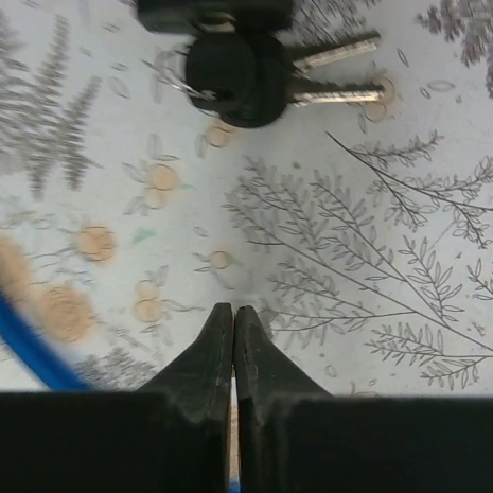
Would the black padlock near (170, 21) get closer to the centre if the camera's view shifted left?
Yes

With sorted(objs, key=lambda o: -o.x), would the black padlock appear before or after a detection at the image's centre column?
After

